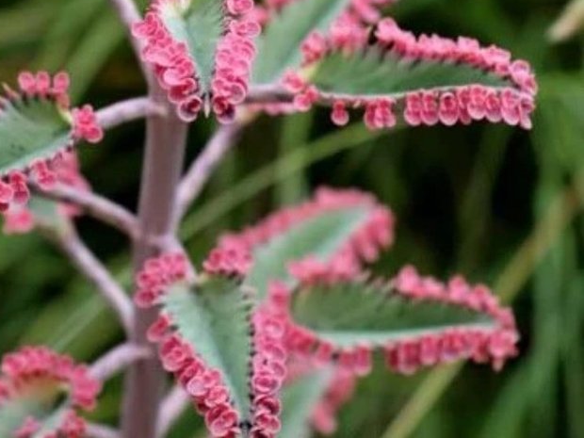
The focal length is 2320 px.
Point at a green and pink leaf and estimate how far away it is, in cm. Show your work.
Pixel: (396, 322)
Opposite edges: (273, 309), (514, 328)
Apparent size = √((514 − 273)² + (328 − 309)²) = 242 px
Real size ≈ 9.5 cm
Depth = focal length × real size ÷ apparent size = 2320 × 9.5 ÷ 242 = 91.1 cm
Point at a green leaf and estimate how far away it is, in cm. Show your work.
Pixel: (393, 75)
Opposite edges: (312, 72), (511, 85)
Apparent size = √((511 − 312)² + (85 − 72)²) = 199 px
Real size ≈ 7.2 cm
Depth = focal length × real size ÷ apparent size = 2320 × 7.2 ÷ 199 = 83.9 cm
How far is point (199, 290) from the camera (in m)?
0.846
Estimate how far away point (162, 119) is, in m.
0.866
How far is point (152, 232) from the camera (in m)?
0.900
